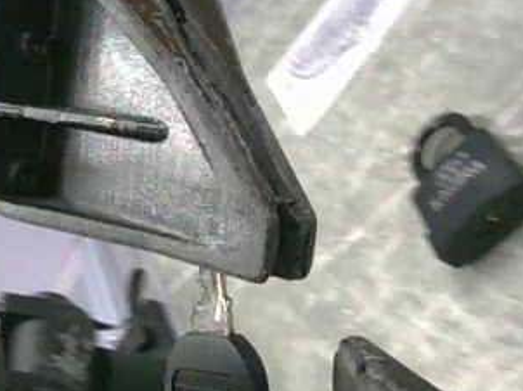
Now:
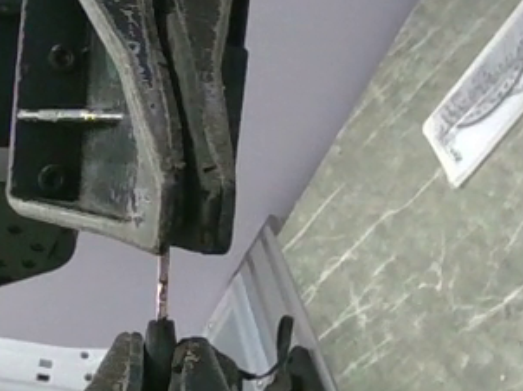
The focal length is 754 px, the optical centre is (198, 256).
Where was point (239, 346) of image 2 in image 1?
[89, 300]
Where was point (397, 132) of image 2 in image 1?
hidden
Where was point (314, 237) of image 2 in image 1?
hidden
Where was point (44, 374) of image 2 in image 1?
out of view
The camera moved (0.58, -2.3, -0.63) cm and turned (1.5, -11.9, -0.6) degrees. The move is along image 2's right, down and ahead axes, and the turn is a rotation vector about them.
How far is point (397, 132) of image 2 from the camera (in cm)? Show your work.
Same point in image 1: hidden, so can't triangulate
Depth by eye: about 62.0 cm
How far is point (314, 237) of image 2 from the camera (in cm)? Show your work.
Same point in image 1: hidden, so can't triangulate
Depth by eye: about 69.5 cm
